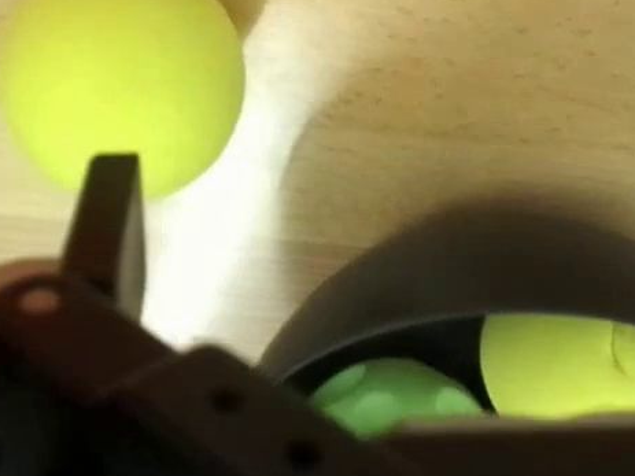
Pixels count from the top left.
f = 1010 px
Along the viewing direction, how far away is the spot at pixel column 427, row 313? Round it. Roughly 9 inches from the viewpoint.
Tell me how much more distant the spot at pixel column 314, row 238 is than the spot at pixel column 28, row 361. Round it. Roughly 8 inches.
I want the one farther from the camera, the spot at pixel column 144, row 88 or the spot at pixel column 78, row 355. That would be the spot at pixel column 144, row 88.
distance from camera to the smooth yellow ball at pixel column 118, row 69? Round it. Somewhere near 8 inches.
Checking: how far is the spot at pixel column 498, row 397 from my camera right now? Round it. Around 11 inches.
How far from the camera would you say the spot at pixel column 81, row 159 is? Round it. 9 inches, roughly.
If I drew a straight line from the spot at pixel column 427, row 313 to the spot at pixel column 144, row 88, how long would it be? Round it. About 3 inches.
